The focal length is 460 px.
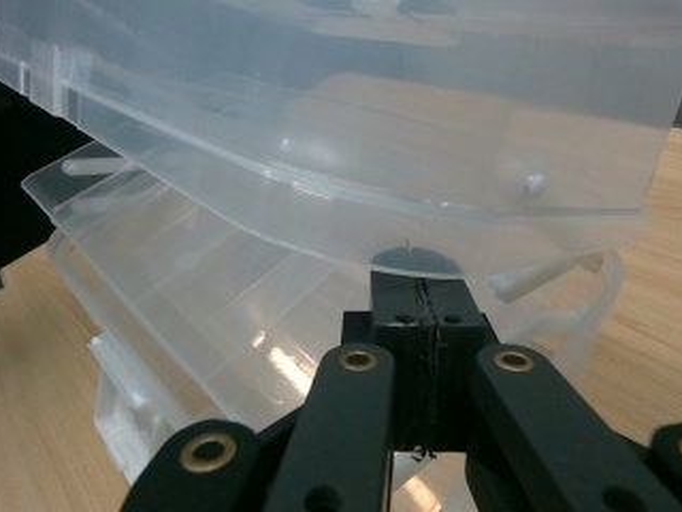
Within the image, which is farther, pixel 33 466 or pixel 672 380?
pixel 33 466

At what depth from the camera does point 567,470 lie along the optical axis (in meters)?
0.050

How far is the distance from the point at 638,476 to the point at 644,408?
242 mm

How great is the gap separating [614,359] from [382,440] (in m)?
0.266

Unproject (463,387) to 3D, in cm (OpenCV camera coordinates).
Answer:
(2.2, 2.4, 8.2)

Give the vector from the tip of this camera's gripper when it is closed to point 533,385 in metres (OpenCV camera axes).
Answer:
(0.012, 0.012, -0.046)

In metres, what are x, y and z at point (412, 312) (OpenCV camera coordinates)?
(0.013, 0.011, 0.086)

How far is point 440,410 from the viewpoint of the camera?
82mm

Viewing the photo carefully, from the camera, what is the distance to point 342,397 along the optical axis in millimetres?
64

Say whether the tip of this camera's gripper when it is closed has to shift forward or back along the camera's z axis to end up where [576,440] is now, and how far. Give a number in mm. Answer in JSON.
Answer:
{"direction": "back", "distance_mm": 58}

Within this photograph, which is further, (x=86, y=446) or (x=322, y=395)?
(x=86, y=446)

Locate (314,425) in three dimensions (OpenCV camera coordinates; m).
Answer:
(-0.003, 0.022, 0.059)

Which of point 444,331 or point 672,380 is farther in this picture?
point 672,380

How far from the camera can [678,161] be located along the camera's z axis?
37.8cm

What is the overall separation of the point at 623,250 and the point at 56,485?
16.26 inches

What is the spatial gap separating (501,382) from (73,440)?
34.7 cm

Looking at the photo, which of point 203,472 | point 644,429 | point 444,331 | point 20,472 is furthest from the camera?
point 20,472

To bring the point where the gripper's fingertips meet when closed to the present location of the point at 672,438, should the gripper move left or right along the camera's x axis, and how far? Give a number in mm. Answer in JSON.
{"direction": "right", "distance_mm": 26}

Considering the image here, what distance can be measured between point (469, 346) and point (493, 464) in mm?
19

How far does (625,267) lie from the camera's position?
312mm

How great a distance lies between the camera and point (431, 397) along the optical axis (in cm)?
8.2

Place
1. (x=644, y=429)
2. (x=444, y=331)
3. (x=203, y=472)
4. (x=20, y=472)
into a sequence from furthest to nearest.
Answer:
(x=20, y=472) → (x=644, y=429) → (x=444, y=331) → (x=203, y=472)

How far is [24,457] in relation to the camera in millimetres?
324

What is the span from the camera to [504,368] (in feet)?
0.228

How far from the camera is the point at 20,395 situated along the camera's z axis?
369mm

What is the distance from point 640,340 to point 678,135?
0.244 meters

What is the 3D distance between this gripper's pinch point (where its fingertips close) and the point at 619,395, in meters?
0.210
